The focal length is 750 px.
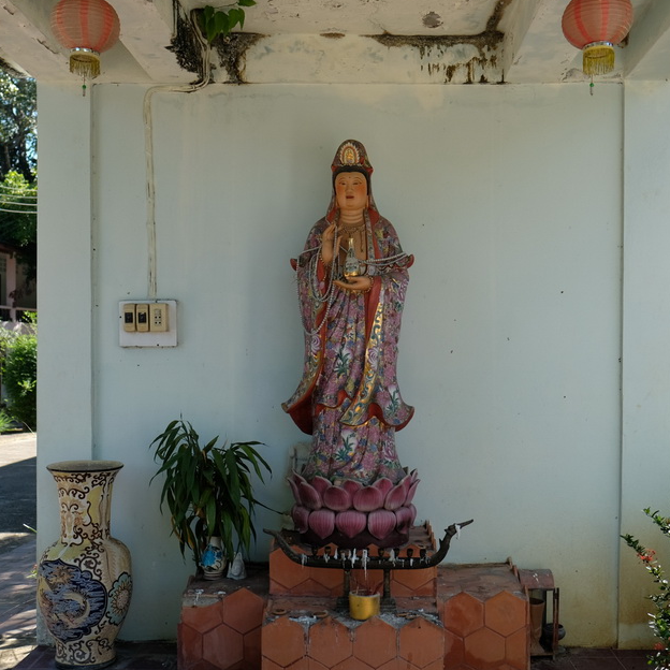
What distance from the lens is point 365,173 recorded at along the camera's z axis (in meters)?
3.88

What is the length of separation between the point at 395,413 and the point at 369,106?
5.97 feet

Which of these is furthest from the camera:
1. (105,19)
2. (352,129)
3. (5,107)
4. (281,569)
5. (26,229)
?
(5,107)

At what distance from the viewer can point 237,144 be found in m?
4.41

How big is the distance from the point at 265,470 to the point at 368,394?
981 mm

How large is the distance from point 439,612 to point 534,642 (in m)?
0.83

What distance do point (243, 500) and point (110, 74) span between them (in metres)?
2.55

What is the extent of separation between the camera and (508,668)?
3.66 metres

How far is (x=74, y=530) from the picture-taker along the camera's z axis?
12.6ft

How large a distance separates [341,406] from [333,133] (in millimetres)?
1643

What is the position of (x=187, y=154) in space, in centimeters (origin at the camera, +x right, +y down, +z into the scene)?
(-85, -105, 441)

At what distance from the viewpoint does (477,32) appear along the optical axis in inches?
171

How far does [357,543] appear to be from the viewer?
362cm

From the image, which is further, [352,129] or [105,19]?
[352,129]

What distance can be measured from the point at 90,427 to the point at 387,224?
6.68 ft

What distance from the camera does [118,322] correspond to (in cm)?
439

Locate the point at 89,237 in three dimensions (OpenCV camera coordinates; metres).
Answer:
(-1.40, -0.55, 4.34)

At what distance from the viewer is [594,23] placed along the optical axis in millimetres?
3006

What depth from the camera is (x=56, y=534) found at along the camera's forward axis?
14.1 feet

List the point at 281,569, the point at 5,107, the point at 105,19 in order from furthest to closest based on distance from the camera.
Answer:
the point at 5,107 → the point at 281,569 → the point at 105,19

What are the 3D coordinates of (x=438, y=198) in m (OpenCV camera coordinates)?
(0.60, -0.79, 4.36)

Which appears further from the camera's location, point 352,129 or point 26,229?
point 26,229

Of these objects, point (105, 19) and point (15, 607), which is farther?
point (15, 607)
